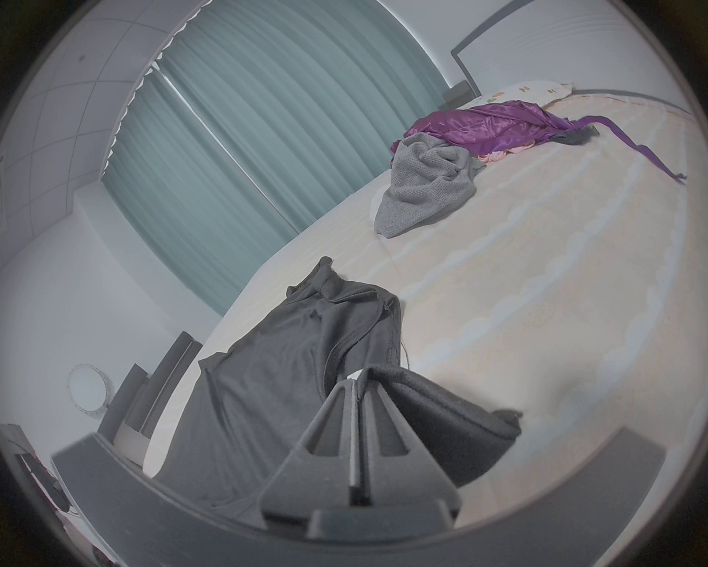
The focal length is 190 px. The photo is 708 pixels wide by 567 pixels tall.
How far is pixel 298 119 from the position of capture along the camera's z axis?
109.5 cm

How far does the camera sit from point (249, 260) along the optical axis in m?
1.758

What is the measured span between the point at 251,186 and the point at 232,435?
1696mm

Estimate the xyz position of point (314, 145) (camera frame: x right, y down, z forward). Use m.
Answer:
(-0.290, -1.023, 1.212)

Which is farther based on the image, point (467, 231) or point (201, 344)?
point (201, 344)

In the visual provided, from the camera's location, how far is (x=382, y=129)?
114.9 cm

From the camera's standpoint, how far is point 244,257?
1.735 meters

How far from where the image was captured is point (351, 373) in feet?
0.504

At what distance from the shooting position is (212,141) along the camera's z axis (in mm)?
1110

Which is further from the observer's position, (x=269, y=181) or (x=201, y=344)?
(x=201, y=344)

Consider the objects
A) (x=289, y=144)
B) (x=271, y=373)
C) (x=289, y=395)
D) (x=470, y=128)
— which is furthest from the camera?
(x=289, y=144)

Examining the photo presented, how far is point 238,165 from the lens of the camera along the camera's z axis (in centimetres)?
125.4

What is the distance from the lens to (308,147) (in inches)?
48.05

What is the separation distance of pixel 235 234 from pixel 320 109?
1.291 metres

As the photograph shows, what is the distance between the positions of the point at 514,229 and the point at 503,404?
15.8 cm

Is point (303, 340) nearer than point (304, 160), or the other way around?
point (303, 340)

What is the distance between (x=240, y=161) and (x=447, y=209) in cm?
168.9

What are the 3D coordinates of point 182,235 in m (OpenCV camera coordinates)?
(-1.807, -0.513, 1.560)

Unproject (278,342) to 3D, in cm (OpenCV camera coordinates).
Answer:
(-11.6, 9.0, 28.0)

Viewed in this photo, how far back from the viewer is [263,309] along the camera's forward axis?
0.467 m

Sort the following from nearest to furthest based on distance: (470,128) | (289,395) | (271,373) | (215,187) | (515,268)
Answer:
(515,268) < (289,395) < (271,373) < (470,128) < (215,187)

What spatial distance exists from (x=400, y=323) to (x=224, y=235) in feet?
6.523

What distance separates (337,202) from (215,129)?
1.221m
